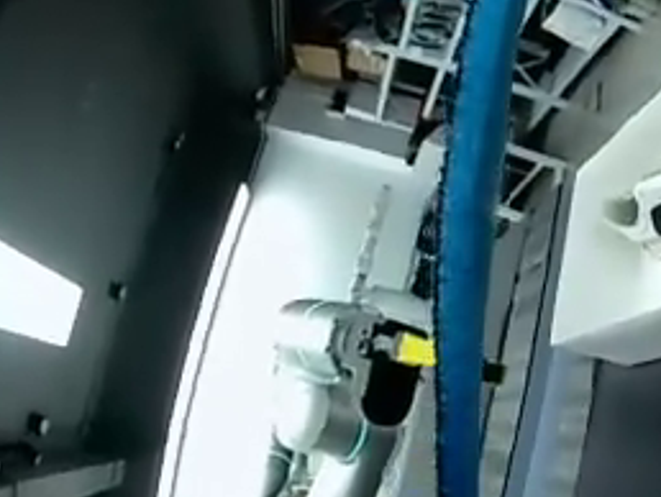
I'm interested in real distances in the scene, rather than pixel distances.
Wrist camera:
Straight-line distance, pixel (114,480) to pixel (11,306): 3.13 m.
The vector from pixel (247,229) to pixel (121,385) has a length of 1.89 m.
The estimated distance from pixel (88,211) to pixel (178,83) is 1.54 m.
